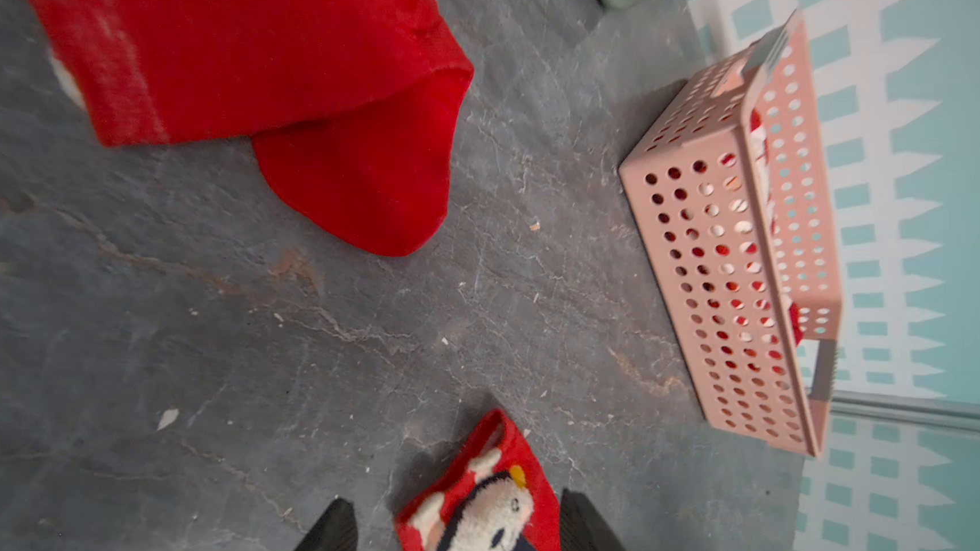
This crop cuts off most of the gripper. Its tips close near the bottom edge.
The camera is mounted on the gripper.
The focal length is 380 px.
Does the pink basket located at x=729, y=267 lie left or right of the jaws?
right
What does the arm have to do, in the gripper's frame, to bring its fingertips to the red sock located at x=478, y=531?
right: 0.010 m, down: 0.067 m, forward: 0.044 m
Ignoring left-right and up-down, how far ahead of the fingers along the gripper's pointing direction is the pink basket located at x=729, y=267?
approximately 0.189 m
